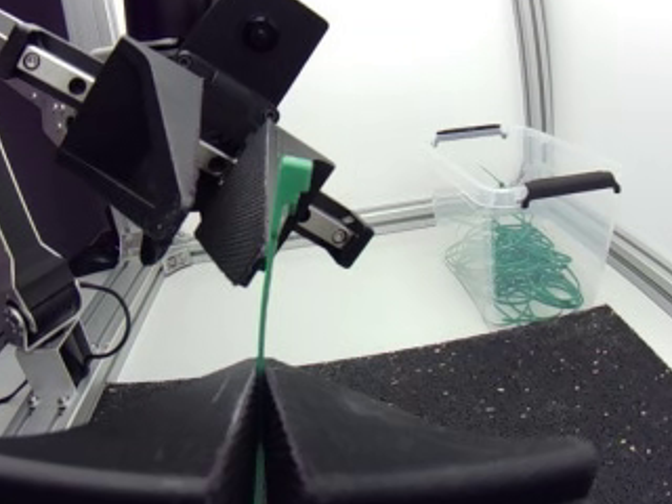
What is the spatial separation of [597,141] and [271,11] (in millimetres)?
659

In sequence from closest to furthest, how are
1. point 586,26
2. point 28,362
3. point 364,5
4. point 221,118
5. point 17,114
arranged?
point 221,118 < point 28,362 < point 586,26 < point 364,5 < point 17,114

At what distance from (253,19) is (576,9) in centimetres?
66.1

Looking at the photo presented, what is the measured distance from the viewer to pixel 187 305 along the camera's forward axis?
0.669 metres

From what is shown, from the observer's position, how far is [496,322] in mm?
512

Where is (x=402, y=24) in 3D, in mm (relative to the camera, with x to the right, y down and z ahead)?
(119, -373, 722)

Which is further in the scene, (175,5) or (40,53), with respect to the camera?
(175,5)

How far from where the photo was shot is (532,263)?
1.624ft

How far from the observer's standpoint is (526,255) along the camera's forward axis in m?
0.491

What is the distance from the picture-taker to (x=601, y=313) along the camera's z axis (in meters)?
0.493

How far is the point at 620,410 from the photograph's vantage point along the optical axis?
14.06 inches

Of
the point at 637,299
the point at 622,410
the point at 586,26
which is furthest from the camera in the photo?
the point at 586,26

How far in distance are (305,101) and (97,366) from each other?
520 millimetres

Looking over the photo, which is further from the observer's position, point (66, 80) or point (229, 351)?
point (229, 351)

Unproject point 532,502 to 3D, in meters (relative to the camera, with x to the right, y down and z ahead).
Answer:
(0.020, 0.024, 0.039)

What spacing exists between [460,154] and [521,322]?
0.936 feet

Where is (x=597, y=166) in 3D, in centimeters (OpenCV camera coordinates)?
(30.5, -9.4, 48.8)

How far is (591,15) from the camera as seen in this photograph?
1.887 feet

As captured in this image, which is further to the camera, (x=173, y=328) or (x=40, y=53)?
(x=173, y=328)

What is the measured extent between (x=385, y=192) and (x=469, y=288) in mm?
303

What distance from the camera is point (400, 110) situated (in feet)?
2.562

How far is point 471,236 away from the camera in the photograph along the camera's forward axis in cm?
53.4

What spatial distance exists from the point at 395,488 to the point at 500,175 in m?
0.719
